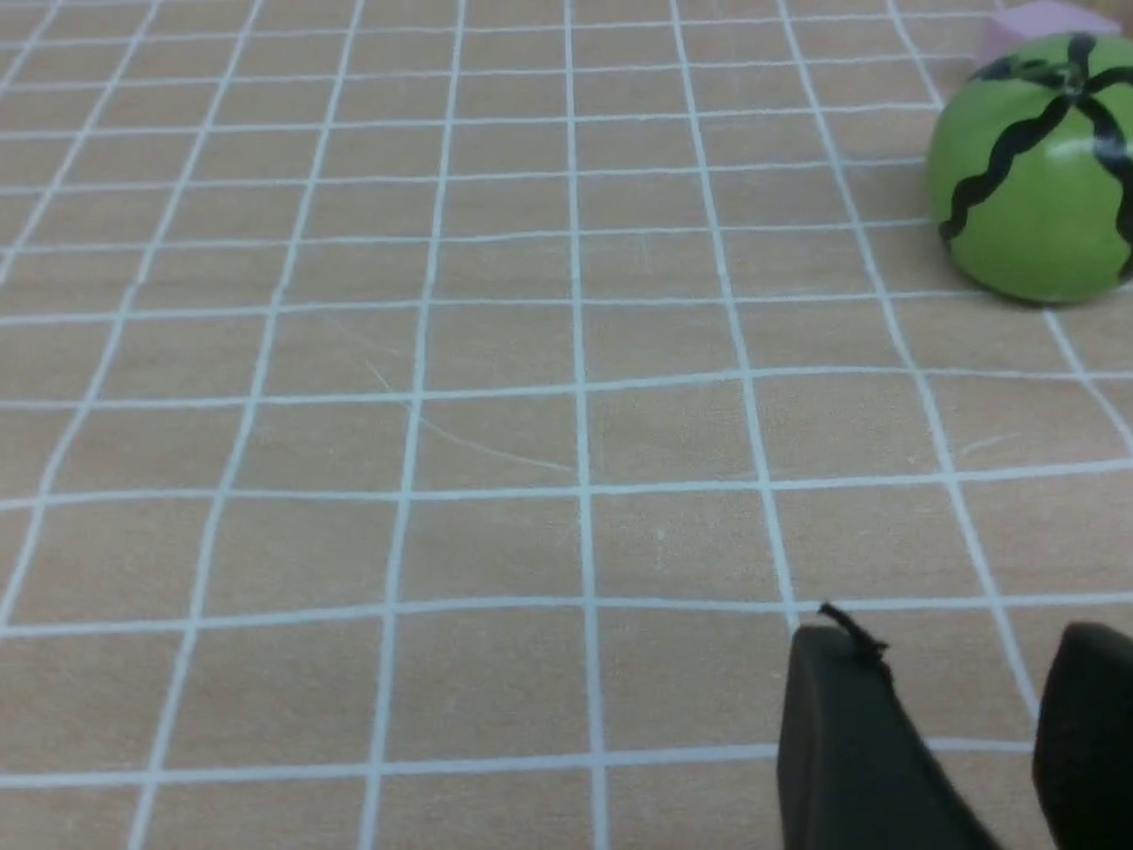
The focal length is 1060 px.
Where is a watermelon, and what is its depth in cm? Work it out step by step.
Location: (1068, 163)
Opposite edges: (1006, 57), (1130, 278)
Apparent size = √((1130 - 1006)² + (278 - 57)²) = 253 px
Actual size ≈ 7.1 cm
Distance = focal length · actual size / apparent size = 1060 · 7.1 / 253 = 29.7 cm
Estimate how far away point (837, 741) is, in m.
0.091
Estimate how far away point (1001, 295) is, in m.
0.332
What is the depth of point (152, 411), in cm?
30.5
